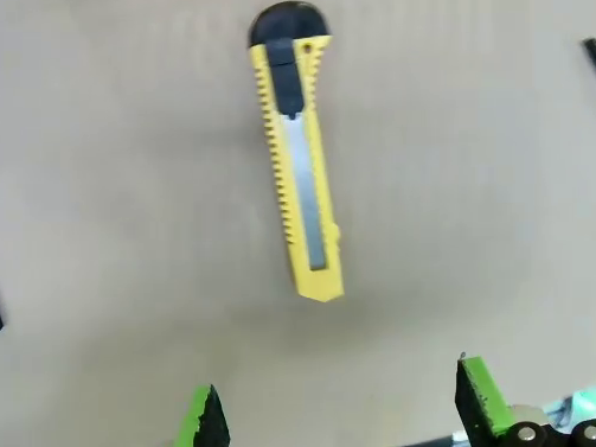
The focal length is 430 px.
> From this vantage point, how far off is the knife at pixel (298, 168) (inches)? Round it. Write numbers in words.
Eight inches
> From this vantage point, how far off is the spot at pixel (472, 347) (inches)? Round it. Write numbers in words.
Nine inches
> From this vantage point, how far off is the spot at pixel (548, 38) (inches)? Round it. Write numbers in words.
Eight inches
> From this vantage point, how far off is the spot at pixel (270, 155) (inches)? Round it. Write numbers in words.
Eight inches
